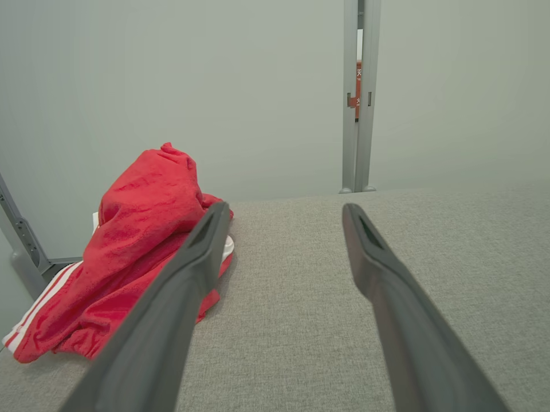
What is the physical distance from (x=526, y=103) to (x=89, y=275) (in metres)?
0.988

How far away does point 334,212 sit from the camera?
0.425 m

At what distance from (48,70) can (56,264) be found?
1.948 ft

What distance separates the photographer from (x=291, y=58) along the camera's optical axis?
25.24 inches

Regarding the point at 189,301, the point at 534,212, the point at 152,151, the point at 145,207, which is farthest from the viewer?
the point at 534,212

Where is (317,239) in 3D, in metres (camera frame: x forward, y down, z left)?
(0.360, 0.043, -0.055)

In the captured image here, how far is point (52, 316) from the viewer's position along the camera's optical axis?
0.235 metres

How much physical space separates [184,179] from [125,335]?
23.9 centimetres

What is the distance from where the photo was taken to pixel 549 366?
199mm

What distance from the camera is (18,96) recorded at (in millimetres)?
661

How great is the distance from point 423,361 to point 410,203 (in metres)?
0.415

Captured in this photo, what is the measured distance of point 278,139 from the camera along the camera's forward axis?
72.7 cm

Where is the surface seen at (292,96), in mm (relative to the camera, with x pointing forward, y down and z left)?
(680, -269, -43)

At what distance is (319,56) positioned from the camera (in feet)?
2.103

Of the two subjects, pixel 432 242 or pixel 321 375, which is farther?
pixel 432 242

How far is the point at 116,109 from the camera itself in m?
0.683

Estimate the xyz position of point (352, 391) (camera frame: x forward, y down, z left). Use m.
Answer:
(0.203, 0.135, -0.056)

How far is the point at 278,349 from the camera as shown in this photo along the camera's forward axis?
0.235 meters

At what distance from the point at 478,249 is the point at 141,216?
1.184ft

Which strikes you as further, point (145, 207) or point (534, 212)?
point (534, 212)

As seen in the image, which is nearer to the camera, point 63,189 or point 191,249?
point 191,249

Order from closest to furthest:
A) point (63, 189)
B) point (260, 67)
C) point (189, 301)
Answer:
1. point (189, 301)
2. point (260, 67)
3. point (63, 189)

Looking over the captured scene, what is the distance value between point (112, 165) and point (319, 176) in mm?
566
